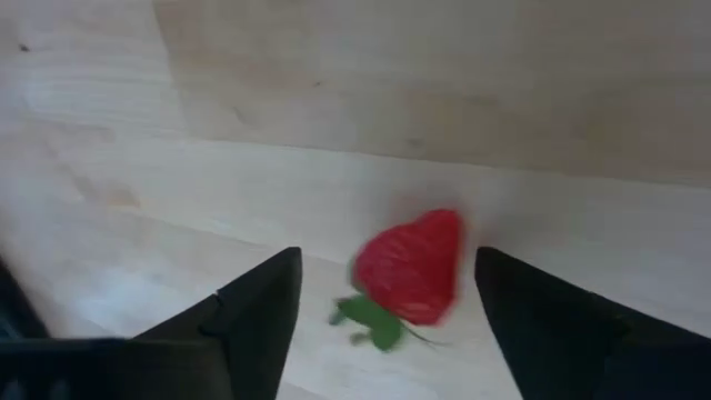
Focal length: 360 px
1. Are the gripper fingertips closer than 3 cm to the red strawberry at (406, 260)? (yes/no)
Yes
